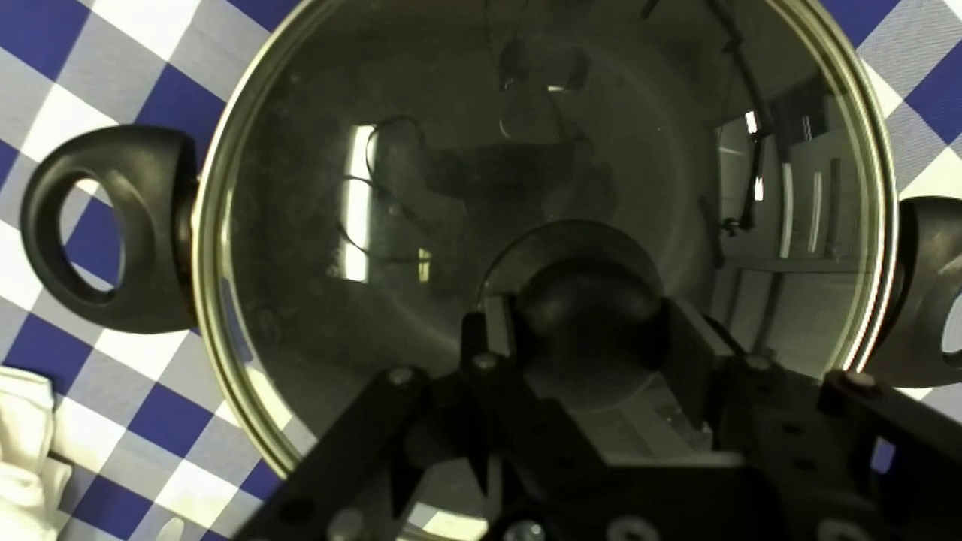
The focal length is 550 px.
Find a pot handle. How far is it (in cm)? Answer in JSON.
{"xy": [135, 158], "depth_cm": 20.0}
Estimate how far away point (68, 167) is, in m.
0.194
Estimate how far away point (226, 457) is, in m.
0.362
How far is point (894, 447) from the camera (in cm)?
10.5
